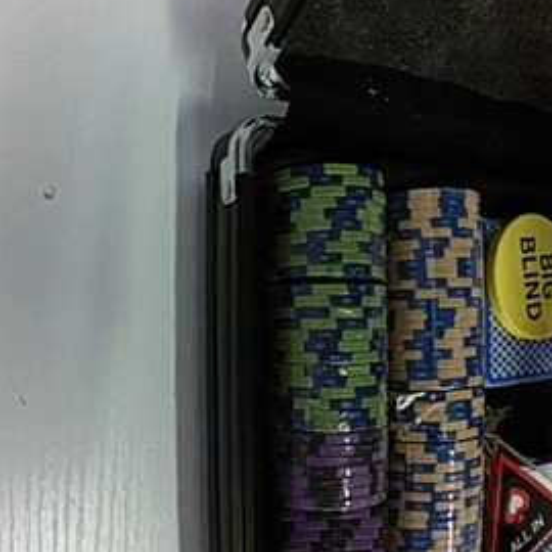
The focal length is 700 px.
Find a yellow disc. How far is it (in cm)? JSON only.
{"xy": [532, 270], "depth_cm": 26.1}
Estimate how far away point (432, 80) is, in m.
0.237
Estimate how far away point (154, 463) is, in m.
0.219
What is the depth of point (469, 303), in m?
0.225
